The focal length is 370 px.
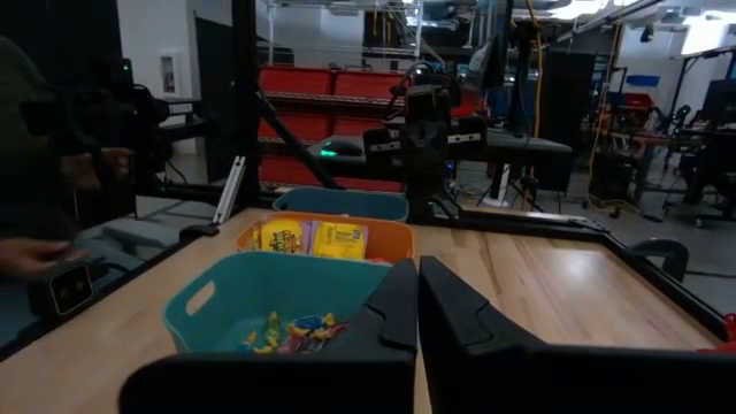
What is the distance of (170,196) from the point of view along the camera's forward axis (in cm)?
82.0

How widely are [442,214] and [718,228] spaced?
4.357m

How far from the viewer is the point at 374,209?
25.72 inches

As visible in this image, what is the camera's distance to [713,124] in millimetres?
3617

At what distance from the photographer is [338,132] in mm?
2762

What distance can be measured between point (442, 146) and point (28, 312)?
1.729 ft

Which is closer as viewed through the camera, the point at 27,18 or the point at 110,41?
the point at 27,18

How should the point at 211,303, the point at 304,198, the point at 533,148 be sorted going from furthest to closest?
the point at 533,148, the point at 304,198, the point at 211,303

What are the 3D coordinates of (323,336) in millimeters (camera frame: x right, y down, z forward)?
(-45, 120, 352)

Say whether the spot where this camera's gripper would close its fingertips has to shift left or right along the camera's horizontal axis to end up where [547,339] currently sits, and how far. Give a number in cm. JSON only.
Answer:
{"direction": "right", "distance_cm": 18.7}

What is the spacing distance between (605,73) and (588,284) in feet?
17.947

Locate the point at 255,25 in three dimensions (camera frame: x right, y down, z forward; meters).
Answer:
(-0.222, -0.353, 0.713)

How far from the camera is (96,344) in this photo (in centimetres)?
35.7

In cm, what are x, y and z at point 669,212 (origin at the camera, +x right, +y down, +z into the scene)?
(325.7, 3.0, 403.1)

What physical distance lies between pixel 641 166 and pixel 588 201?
0.796 meters

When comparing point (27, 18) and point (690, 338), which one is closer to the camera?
point (690, 338)

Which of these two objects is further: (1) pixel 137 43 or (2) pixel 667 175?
(2) pixel 667 175

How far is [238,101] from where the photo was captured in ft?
2.408

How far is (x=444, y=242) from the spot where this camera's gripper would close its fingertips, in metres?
0.586

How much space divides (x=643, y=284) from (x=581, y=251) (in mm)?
129

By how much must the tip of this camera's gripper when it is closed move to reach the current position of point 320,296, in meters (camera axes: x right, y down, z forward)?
(-0.064, 0.072, 0.283)

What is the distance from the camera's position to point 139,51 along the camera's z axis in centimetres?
329.8

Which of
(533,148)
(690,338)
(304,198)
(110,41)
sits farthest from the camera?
(110,41)

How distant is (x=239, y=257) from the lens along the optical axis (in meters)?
0.385

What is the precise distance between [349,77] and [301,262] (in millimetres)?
2518

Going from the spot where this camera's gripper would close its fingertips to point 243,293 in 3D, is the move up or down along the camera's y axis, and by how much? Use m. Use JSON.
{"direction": "down", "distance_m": 0.069}

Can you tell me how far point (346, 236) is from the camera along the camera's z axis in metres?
0.514
